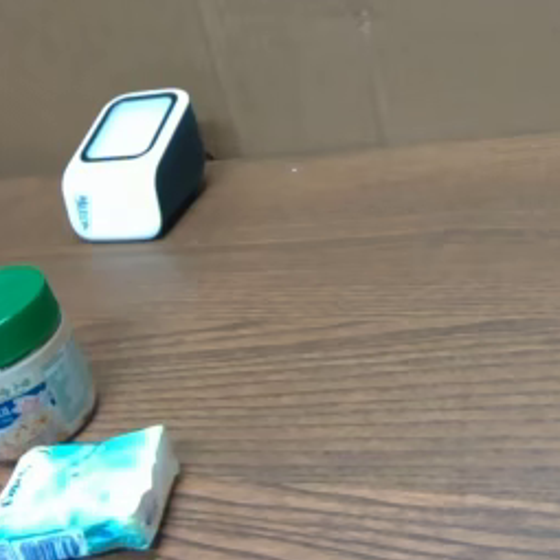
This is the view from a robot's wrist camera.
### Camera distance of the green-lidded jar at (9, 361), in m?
0.35 m

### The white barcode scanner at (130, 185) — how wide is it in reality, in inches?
5 in

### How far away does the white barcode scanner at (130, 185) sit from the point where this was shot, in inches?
22 in

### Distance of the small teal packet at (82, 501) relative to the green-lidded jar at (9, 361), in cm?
9 cm

